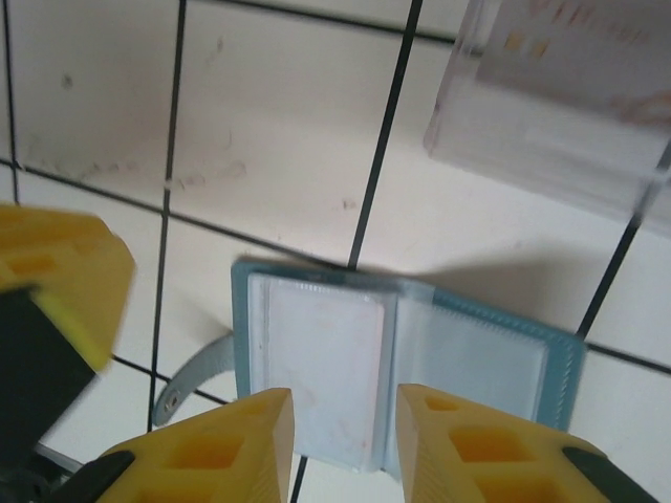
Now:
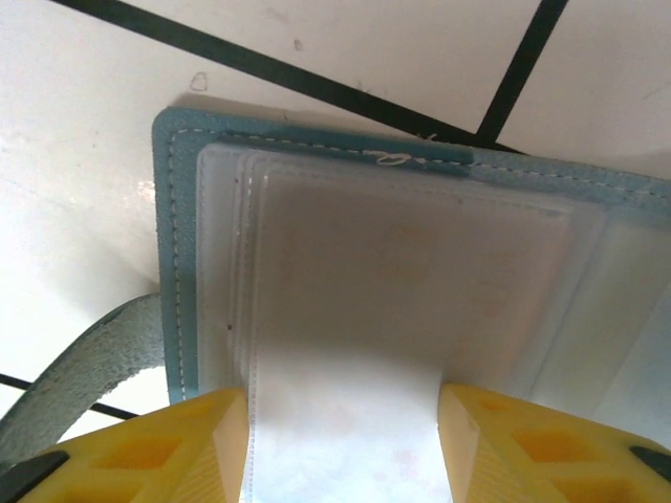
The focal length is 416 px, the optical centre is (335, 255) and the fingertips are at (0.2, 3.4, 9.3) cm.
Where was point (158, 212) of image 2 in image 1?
[232, 301]
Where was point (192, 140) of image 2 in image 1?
[245, 272]
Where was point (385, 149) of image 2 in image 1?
[312, 273]
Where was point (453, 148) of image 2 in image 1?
[337, 273]
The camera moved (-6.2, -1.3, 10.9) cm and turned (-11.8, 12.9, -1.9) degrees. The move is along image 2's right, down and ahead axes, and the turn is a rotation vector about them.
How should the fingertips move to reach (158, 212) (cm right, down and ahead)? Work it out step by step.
Match in image 1: (232, 301)
Lens distortion: small
Without the rotation = (232, 301) rotated by (11.8, -12.9, 1.9) degrees = (124, 210)
Shift in x = 124 - 158 = -34 px
Pixels from centre = 124 - 335 = -211 px
Depth = (focal length * move right - pixels from centre * move ahead) / shift = (416 * (-6.2) - (-211) * 10.9) / (-34) = (-2579.2 - (-2299.9)) / (-34) = -279.3 / (-34) = 8.2 cm
Right of the camera = (x - centre x) * depth / focal length = (158 - 335) * 8.2 / 416 = -3.5 cm
Down from the camera = (y - centre y) * depth / focal length = (212 - 255) * 8.2 / 416 = -0.8 cm
Offset = (right, down, depth) - fingertips = (-3.5, -0.8, 8.2) - (0.2, 3.4, 9.3) = (-3.7, -4.2, -1.1) cm
Would the fingertips close on that exact spot? no
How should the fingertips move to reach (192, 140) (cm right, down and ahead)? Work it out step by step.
Match in image 1: (245, 272)
Lens distortion: small
Without the rotation = (245, 272) rotated by (11.8, -12.9, 1.9) degrees = (139, 178)
Shift in x = 139 - 192 = -53 px
Pixels from centre = 139 - 335 = -196 px
Depth = (focal length * move right - pixels from centre * move ahead) / shift = (416 * (-6.2) - (-196) * 10.9) / (-53) = (-2579.2 - (-2136.4)) / (-53) = -442.8 / (-53) = 8.4 cm
Right of the camera = (x - centre x) * depth / focal length = (192 - 335) * 8.4 / 416 = -2.9 cm
Down from the camera = (y - centre y) * depth / focal length = (140 - 255) * 8.4 / 416 = -2.3 cm
Offset = (right, down, depth) - fingertips = (-2.9, -2.3, 8.4) - (0.2, 3.4, 9.3) = (-3.1, -5.7, -0.9) cm
Would the fingertips close on that exact spot? no
